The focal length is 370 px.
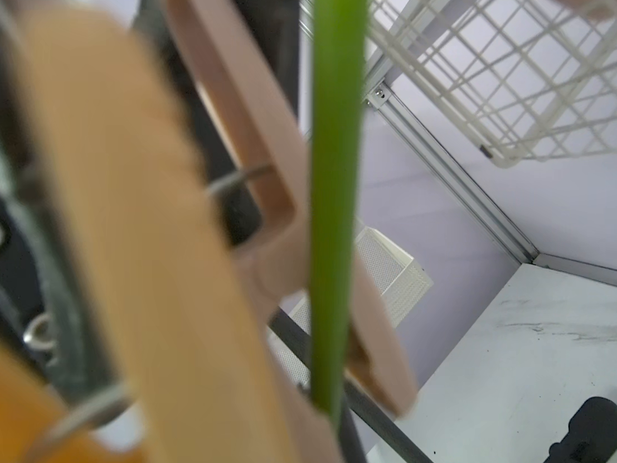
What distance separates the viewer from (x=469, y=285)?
2.198 ft

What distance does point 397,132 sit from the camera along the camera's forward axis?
0.632m

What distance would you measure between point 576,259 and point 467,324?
18.8 centimetres

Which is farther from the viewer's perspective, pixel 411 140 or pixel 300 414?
pixel 411 140

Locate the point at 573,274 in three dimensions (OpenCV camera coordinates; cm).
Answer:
(38.1, 5.5, 54.1)

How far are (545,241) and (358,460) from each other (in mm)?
640

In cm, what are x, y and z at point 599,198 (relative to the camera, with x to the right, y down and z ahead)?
(32.3, -3.5, 40.9)

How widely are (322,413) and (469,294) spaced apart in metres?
0.687

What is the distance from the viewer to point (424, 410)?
1.933 feet

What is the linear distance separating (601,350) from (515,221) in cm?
24.8

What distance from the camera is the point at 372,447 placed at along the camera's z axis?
627mm

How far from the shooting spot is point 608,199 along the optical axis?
1.308ft

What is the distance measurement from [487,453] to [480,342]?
167 mm

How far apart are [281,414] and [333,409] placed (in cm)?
1.2

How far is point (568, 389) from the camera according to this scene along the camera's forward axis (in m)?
0.423

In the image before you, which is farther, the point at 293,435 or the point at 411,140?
the point at 411,140

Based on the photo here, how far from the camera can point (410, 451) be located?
34.4 centimetres

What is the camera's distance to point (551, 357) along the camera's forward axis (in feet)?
1.533

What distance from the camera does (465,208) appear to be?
2.158 feet

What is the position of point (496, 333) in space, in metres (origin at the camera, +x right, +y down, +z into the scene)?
(0.281, 0.138, 0.570)
